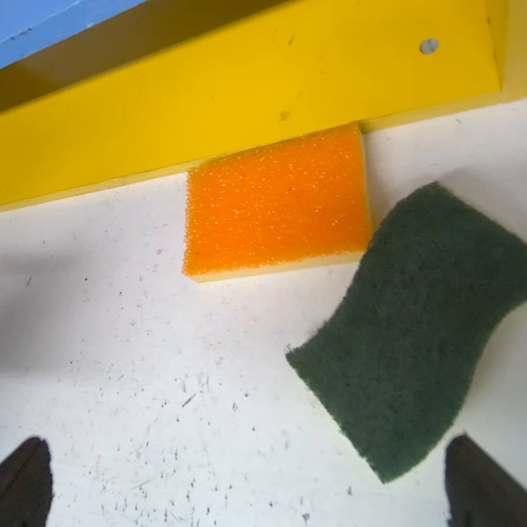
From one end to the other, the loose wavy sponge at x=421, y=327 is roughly 11.0 cm.
